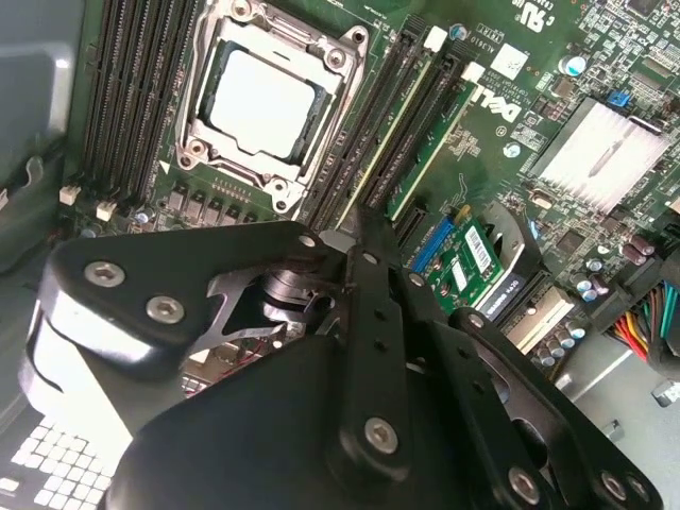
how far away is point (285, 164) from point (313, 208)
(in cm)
Roughly 3.0 centimetres.
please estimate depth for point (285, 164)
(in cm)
Roughly 21.6 centimetres.
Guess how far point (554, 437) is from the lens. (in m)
Roughly 0.096 metres.
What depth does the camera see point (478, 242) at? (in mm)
Roughly 192 millimetres.
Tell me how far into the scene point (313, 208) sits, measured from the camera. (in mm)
Roughly 232 millimetres.
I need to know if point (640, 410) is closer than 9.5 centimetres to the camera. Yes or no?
No.
